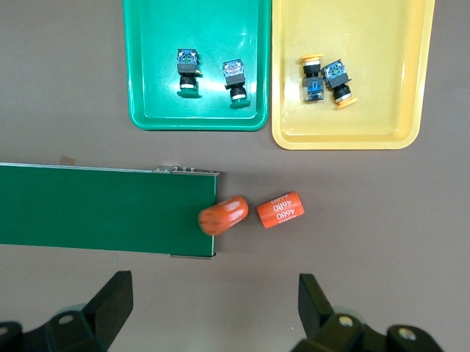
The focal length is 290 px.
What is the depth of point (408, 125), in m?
0.51
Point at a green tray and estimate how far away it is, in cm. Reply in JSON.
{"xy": [225, 29], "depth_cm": 50.7}
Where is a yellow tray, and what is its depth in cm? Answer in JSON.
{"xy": [379, 38], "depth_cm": 50.1}
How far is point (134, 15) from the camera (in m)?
0.50
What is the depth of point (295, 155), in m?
0.55
